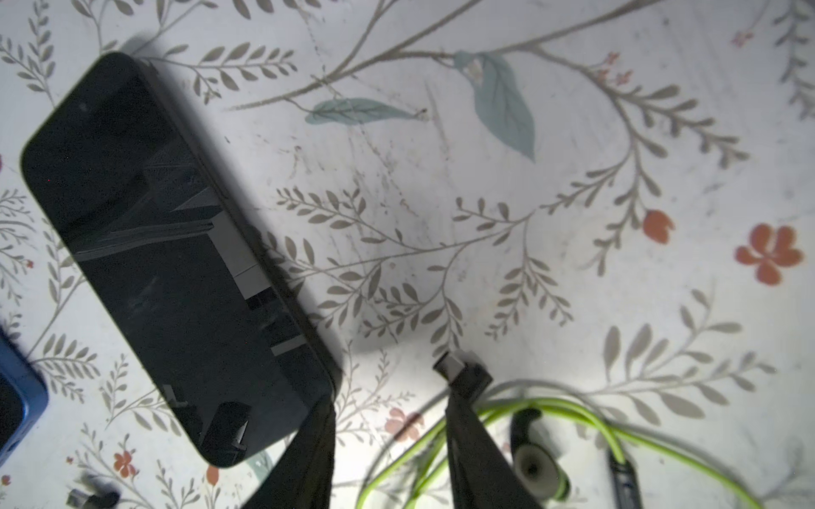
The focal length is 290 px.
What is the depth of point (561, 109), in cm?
9.1
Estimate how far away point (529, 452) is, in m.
0.10
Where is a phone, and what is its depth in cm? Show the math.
Location: (123, 179)
Edge pixels: (69, 94), (287, 434)
Apparent size = √((287 - 69)² + (434 - 94)²) = 404 px
Physical size ≈ 14.9 cm
Distance = focal length · physical size / apparent size = 290 · 14.9 / 404 = 10.7 cm
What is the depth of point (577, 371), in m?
0.10
